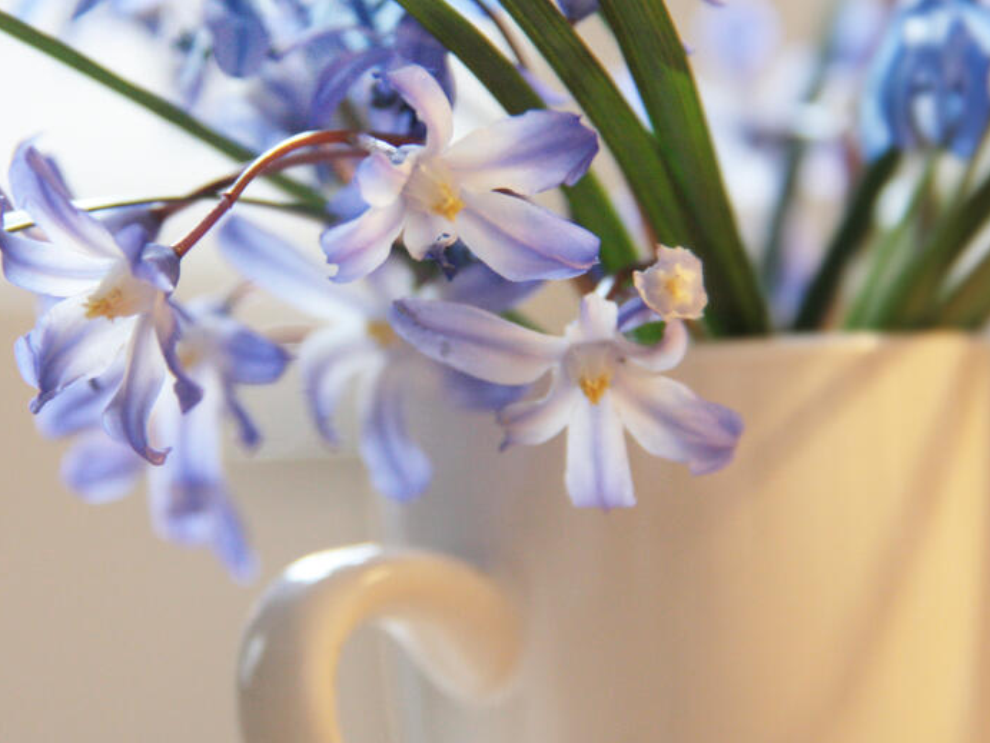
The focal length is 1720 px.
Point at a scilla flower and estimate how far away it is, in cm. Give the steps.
Location: (582, 391)
Edges: (395, 308), (731, 455)
Span in the image = √((731 − 395)² + (455 − 308)²) = 367 px
Real span ≈ 4.1 cm
Distance = focal length × real span / span in the image = 1720 × 4.1 / 367 = 19.2 cm
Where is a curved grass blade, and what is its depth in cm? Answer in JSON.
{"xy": [424, 13], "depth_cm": 19.3}
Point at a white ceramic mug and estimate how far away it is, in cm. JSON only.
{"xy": [678, 622], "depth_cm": 21.7}
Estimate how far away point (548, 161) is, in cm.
18.4
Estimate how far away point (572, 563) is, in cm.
22.0
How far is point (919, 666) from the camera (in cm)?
22.3
